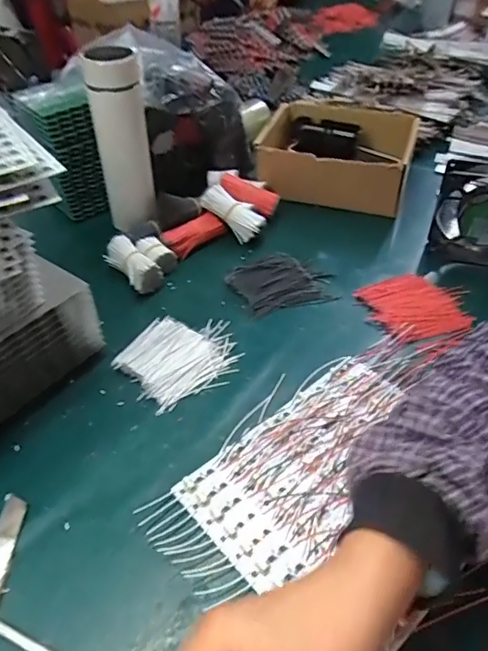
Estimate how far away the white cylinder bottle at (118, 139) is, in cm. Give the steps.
Edge pixels: (103, 45), (139, 225)
Physical span ≈ 24.0 cm
Span in the image = √((139 - 103)² + (225 - 45)²) = 184 px
Focal length ≈ 500 px
Distance from the camera = focal length × physical span / span in the image = 500 × 24.0 / 184 = 65.2 cm
